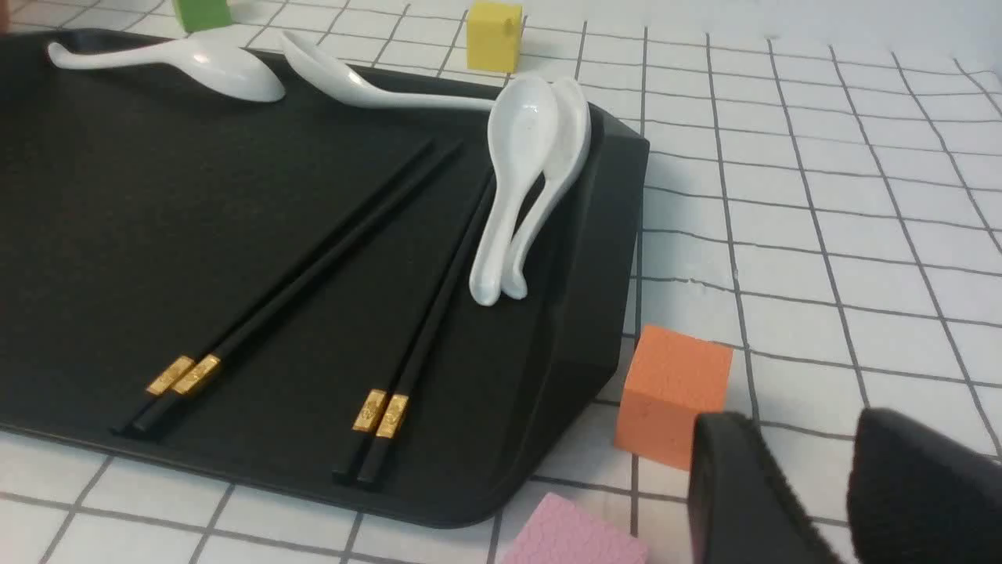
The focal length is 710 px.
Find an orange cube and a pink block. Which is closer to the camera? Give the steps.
Orange cube: at (673, 391), depth ≈ 24.1 cm
Pink block: at (576, 536), depth ≈ 20.6 cm
Comparison: 20.6 < 24.1
Closer: pink block
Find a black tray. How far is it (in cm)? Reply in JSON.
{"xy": [117, 196], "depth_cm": 36.2}
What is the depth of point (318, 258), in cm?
33.5
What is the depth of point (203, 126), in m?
0.41
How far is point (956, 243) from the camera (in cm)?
36.4
